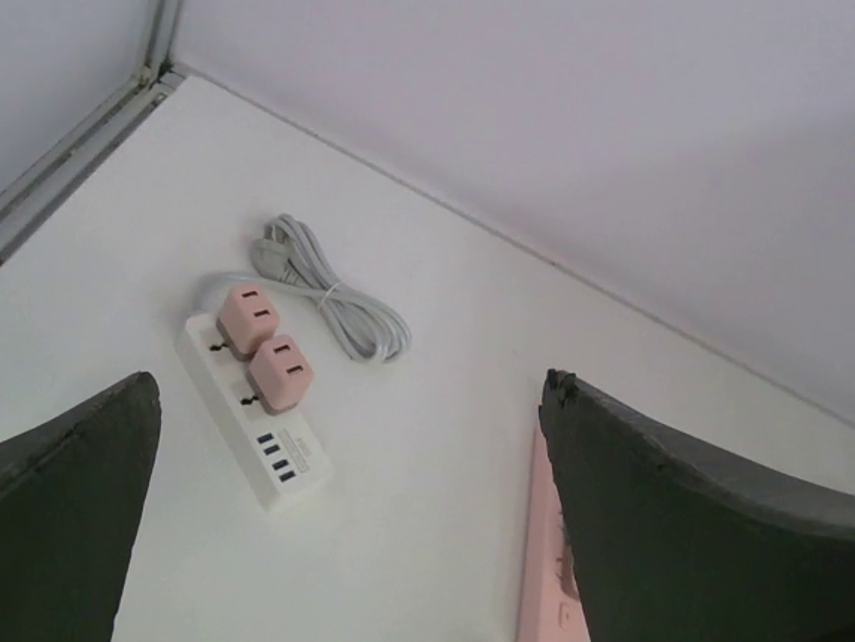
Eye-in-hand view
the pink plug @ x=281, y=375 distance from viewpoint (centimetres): 43.7
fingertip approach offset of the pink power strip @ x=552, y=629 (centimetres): 3.3
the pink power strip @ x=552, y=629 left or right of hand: right
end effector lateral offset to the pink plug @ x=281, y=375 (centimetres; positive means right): -4.9
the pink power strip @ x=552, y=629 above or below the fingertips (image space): below
